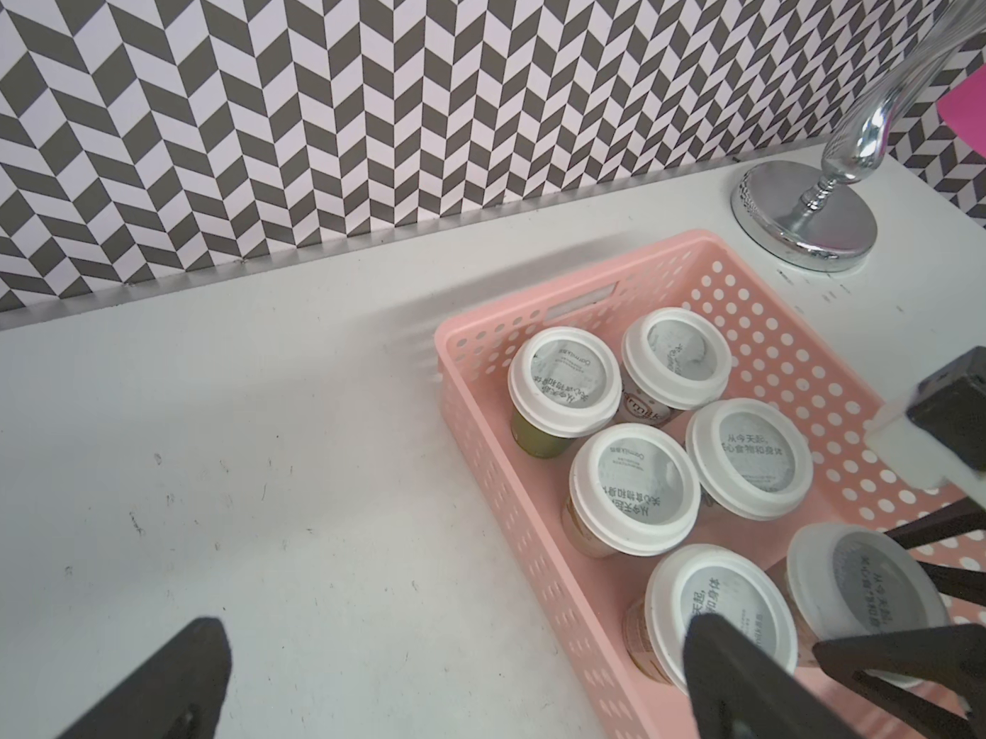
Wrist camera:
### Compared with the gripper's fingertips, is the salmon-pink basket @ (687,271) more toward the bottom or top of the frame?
top

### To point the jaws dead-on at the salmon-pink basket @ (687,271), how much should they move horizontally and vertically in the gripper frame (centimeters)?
22.4 centimeters right and 3.9 centimeters down

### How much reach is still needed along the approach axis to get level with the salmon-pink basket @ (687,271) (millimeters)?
336 millimeters

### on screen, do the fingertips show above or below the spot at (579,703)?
above

